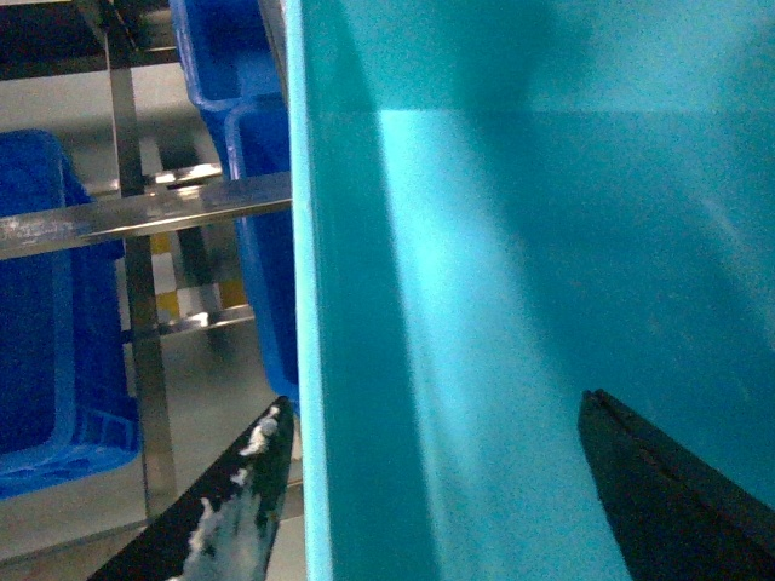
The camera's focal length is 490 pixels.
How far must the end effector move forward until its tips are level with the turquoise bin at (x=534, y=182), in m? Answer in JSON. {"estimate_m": 0.150}
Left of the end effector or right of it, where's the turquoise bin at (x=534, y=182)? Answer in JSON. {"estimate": "right"}
